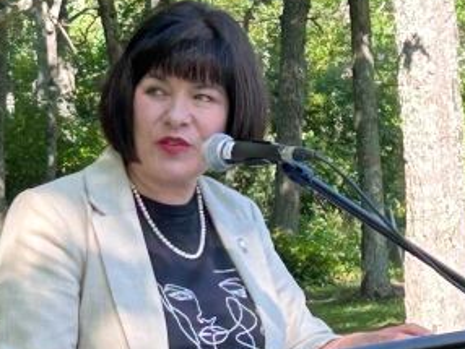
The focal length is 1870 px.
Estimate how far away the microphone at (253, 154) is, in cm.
311.1
